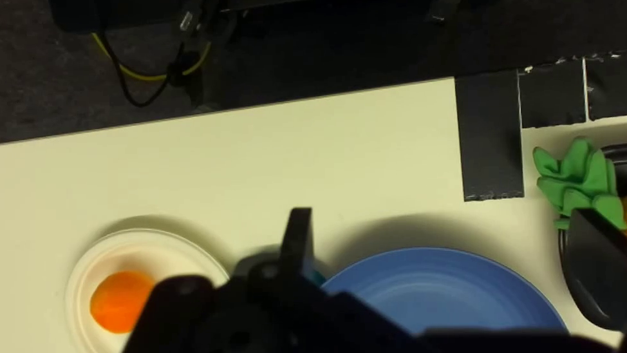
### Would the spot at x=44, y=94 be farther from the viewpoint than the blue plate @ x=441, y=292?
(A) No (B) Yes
B

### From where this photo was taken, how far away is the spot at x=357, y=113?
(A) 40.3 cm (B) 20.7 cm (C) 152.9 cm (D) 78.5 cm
A

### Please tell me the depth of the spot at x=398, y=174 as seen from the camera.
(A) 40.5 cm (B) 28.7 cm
A

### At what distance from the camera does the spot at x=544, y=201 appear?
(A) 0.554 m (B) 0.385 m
B

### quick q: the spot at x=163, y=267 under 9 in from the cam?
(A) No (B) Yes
A

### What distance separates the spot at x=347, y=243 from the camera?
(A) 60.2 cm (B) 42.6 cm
B

